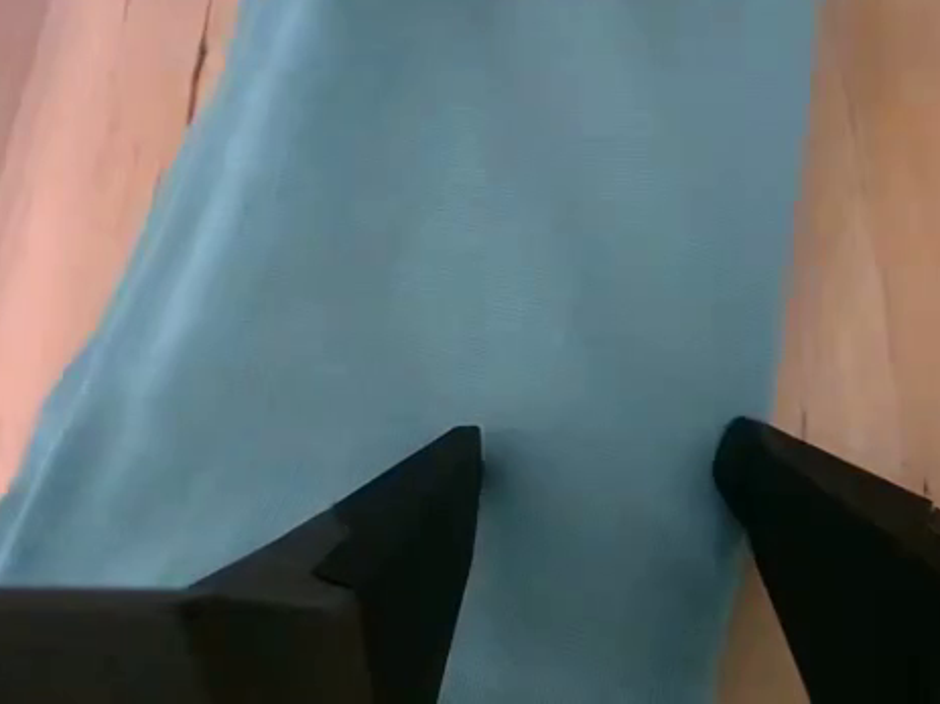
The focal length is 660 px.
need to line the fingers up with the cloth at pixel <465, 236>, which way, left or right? left
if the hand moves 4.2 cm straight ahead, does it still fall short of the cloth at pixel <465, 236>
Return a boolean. False
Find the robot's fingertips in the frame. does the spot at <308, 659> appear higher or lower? Lower
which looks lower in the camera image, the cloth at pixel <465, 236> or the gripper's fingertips The gripper's fingertips
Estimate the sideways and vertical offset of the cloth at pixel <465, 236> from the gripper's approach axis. Left 2.7 cm, up 3.3 cm
